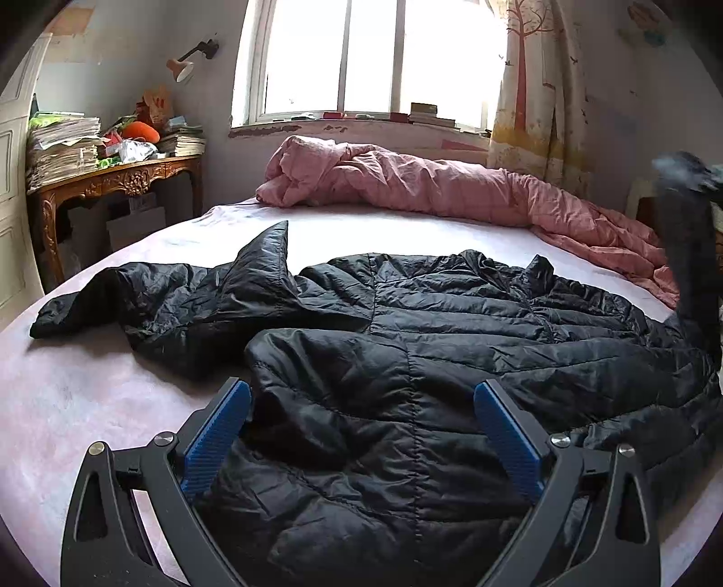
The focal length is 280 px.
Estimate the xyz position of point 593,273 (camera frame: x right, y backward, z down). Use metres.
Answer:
(0.617, -0.538, -0.076)

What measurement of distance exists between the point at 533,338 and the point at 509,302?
74 mm

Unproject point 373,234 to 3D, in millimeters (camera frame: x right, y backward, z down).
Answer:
(28, -579, -144)

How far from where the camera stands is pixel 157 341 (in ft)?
0.616

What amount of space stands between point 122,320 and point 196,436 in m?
0.217

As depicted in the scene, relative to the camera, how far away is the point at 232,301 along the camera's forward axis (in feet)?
0.643

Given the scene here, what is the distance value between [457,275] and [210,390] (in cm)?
31.6

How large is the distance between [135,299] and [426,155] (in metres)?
1.180

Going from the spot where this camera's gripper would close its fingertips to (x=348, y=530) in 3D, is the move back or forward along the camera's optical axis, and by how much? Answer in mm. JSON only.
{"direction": "back", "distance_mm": 41}

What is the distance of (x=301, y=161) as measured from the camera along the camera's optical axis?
0.752 metres

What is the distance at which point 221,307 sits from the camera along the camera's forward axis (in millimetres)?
194

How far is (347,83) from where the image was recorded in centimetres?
107.3

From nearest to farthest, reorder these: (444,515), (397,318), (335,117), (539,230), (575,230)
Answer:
(444,515) < (397,318) < (575,230) < (539,230) < (335,117)

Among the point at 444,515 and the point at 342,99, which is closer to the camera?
the point at 444,515

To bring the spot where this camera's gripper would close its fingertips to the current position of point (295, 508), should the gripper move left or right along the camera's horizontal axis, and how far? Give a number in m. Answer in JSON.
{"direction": "left", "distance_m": 0.029}

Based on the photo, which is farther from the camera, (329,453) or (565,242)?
(565,242)

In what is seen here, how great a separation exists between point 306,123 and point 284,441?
1.290 metres

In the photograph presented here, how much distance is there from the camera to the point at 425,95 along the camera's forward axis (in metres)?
1.067

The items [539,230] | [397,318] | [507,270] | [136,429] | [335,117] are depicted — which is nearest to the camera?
[136,429]

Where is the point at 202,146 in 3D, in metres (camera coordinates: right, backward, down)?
(-0.789, -1.069, -0.778)

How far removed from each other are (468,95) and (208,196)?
1.419 m

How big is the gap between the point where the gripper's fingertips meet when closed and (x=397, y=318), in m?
0.142

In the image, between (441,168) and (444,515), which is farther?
(441,168)

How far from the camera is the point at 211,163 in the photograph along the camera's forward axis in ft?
3.716

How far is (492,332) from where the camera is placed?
0.833 feet

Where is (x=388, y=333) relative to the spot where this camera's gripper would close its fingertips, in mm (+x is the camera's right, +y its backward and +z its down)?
(26, -114, -7)

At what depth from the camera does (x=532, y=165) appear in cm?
89.9
